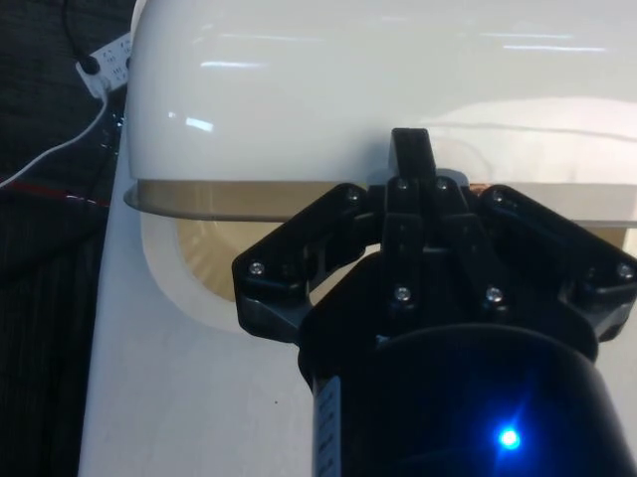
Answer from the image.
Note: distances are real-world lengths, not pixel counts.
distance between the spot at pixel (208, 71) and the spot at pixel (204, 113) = 19 mm
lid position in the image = (398, 90)
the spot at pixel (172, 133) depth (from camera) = 277 mm
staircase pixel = Not in this picture
